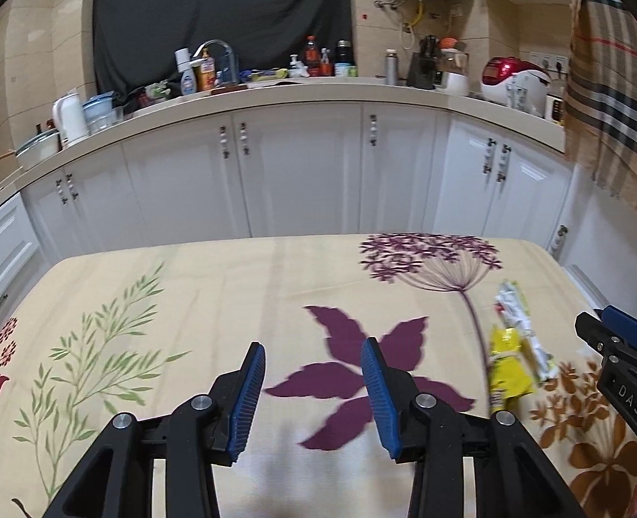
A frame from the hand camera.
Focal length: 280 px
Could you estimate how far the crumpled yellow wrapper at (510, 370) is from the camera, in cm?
13.6 centimeters.
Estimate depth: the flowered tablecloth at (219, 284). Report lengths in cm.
24.8 centimeters.
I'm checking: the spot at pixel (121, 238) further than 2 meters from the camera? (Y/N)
N.
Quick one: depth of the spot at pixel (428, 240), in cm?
29.4 centimeters.
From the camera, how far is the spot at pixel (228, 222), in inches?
40.0 inches.
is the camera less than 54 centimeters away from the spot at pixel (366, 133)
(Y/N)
N.
